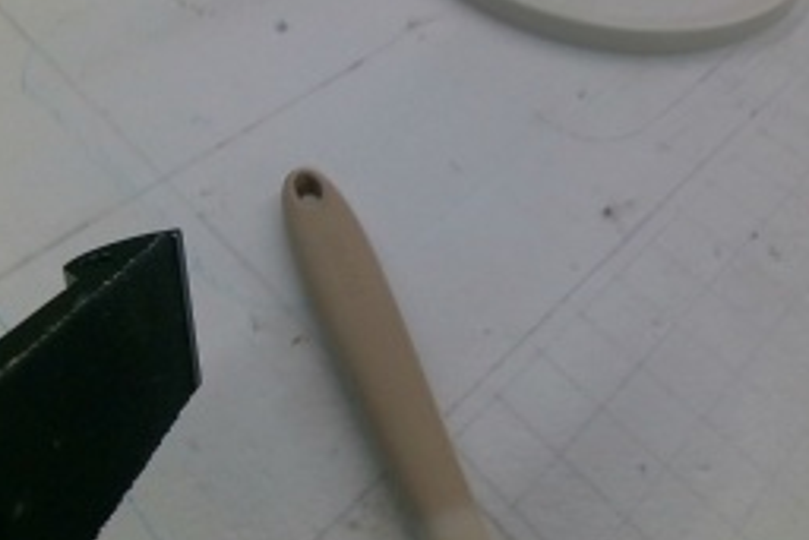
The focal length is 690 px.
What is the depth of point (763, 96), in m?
0.285
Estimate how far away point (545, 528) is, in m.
0.182
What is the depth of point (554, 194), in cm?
24.7
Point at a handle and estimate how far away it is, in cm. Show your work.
Position in the image: (333, 251)
Edge pixels: (362, 402), (423, 376)
Apparent size = √((423 − 362)² + (402 − 376)²) = 66 px
Physical size ≈ 1.9 cm
Distance = focal length × physical size / apparent size = 690 × 1.9 / 66 = 19.9 cm
